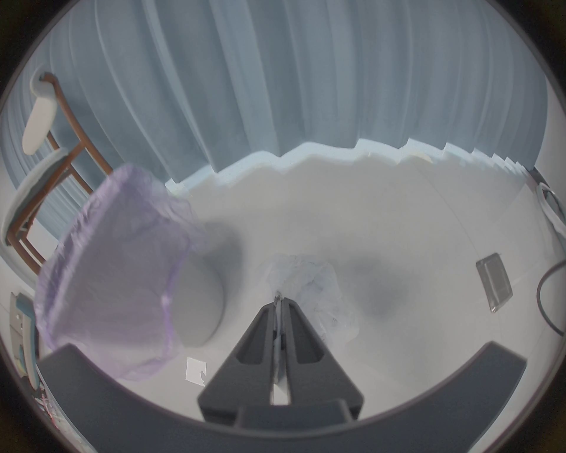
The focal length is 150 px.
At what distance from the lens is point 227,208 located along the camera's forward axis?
0.41 metres

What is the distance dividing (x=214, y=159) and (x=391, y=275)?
55.7 cm

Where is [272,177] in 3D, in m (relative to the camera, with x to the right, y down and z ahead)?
(-0.029, -0.144, 0.437)

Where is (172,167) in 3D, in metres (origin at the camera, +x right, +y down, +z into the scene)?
(-0.405, -0.217, 0.463)

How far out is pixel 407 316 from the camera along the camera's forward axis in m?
0.17

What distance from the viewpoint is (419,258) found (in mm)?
214

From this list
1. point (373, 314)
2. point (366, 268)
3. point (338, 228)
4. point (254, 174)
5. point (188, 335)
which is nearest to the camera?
point (188, 335)

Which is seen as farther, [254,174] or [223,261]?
[254,174]

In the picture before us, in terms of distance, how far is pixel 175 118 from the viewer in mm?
373

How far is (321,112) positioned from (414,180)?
1.089 feet

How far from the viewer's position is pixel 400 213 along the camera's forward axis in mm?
275

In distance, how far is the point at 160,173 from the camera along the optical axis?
1.719ft

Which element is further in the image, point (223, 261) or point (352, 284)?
point (223, 261)

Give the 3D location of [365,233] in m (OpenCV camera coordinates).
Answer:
(0.161, 0.013, 0.272)

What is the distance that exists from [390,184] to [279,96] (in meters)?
0.37

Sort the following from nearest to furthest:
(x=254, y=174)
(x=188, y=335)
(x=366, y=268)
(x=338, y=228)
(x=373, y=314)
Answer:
(x=188, y=335)
(x=373, y=314)
(x=366, y=268)
(x=338, y=228)
(x=254, y=174)

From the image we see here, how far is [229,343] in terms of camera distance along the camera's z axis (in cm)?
20.7

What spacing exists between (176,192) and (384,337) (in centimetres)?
78.9

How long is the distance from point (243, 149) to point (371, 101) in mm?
428

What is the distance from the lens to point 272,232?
32.6 cm

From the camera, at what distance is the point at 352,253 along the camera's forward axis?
0.26 metres

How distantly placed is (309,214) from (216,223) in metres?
0.24
